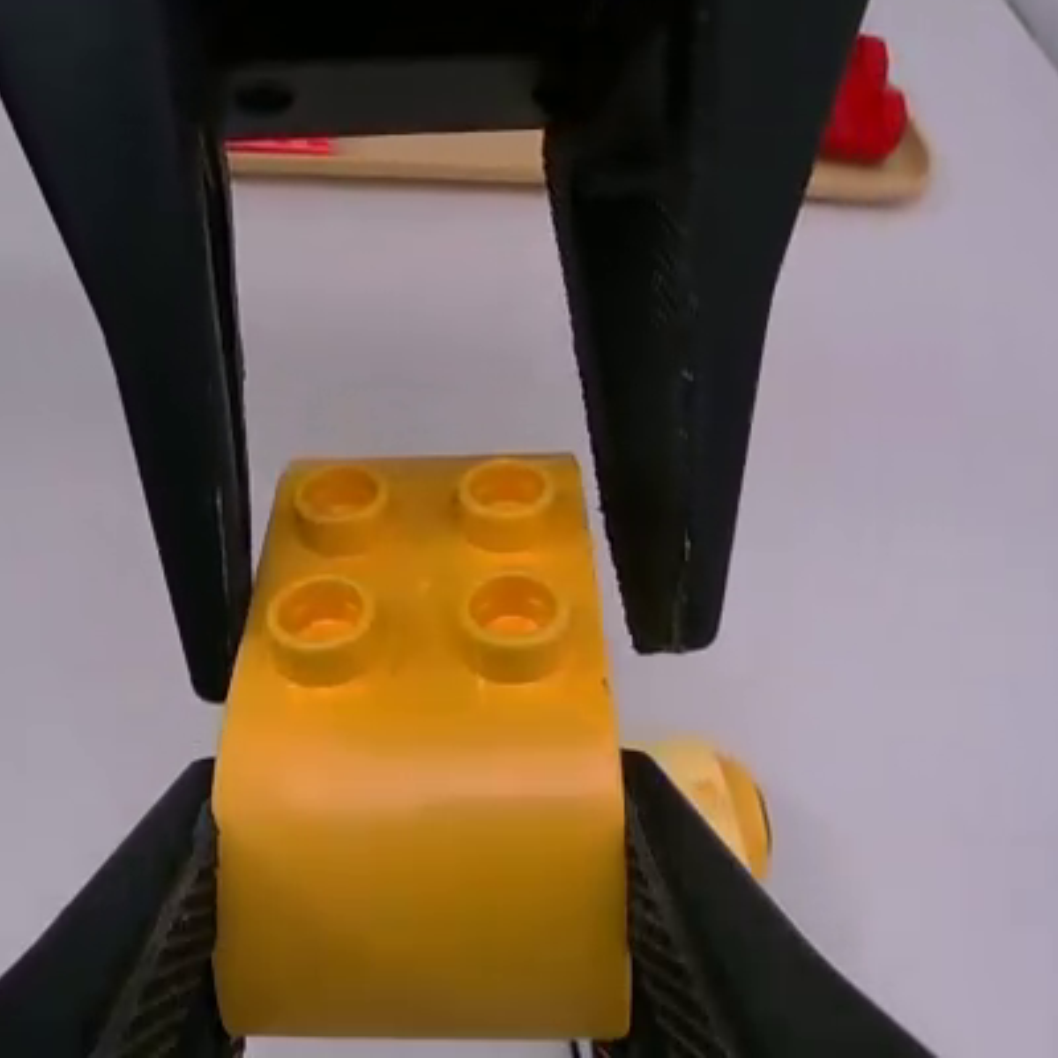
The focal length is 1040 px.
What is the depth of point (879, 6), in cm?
62.6
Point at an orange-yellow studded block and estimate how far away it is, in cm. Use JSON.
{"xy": [421, 786], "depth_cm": 7.8}
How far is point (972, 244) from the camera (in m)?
0.49
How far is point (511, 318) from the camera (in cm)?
43.2
